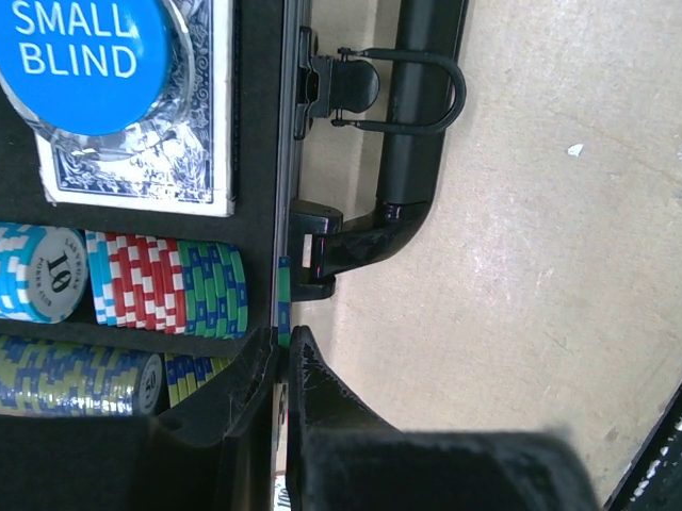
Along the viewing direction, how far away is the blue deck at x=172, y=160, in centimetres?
14.5
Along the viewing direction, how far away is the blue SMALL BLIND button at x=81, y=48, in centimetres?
11.7
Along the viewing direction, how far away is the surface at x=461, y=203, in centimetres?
21.0
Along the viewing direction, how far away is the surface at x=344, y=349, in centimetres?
24.2
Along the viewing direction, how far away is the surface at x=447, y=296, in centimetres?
22.8
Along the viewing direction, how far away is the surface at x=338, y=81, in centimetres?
16.1
